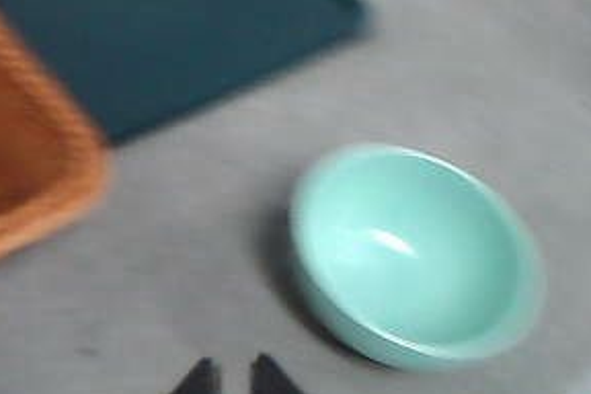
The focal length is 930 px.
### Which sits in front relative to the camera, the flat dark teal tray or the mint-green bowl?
The mint-green bowl.

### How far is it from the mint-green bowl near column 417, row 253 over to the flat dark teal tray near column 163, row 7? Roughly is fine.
23cm.

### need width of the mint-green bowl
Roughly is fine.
12cm.

